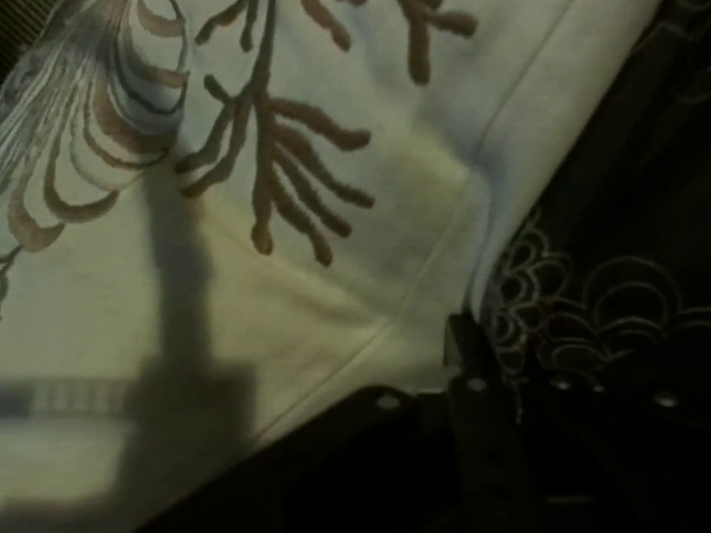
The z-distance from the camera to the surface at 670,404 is 116 millimeters.
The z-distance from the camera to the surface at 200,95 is 182 millimeters.
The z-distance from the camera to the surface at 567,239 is 146 millimeters.
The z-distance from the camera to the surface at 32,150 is 219 millimeters.
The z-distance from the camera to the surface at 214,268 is 169 millimeters.
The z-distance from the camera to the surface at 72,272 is 178 millimeters.
